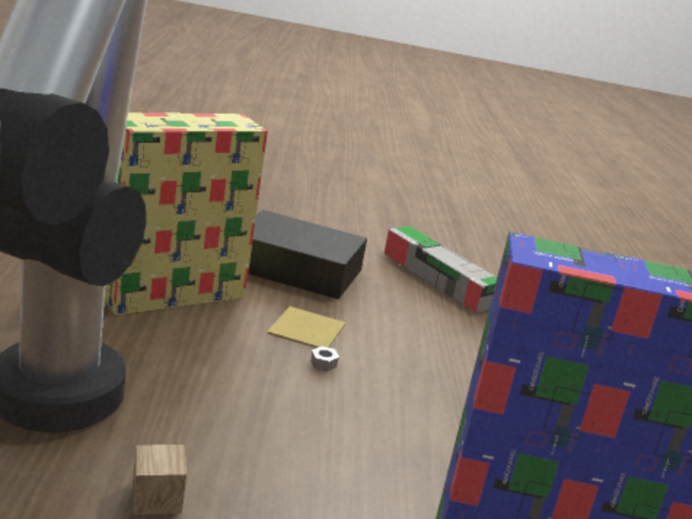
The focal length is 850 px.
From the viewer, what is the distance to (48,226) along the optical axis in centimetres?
69.1

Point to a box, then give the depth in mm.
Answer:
[442, 267], 1144 mm

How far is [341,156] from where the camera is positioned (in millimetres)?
1640

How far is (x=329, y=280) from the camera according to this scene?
42.18 inches

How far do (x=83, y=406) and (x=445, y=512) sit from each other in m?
0.342

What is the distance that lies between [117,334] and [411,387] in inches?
12.40

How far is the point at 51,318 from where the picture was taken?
28.96 inches

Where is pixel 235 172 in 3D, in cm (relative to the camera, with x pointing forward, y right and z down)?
(95.8, -12.2, -9.7)

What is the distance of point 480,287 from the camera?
1.094 meters

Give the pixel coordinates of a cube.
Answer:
[159, 478]

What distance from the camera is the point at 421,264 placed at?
117.6cm

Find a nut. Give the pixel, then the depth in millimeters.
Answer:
(324, 359), 913 millimeters

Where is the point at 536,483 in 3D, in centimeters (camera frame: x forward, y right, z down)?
(55.5, 12.5, 14.7)

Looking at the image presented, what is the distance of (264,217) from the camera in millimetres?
1153

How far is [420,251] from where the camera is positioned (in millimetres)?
1174

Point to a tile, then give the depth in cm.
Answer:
[306,328], 99.0 cm

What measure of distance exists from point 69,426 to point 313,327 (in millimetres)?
317
